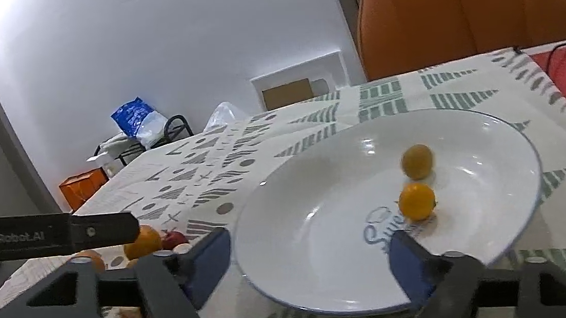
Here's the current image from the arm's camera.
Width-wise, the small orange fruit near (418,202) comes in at 2.4 cm.
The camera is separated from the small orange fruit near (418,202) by 23.7 cm.
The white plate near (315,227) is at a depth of 28.1 cm.
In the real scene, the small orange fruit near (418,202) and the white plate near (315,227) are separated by 8.2 cm, point to point.
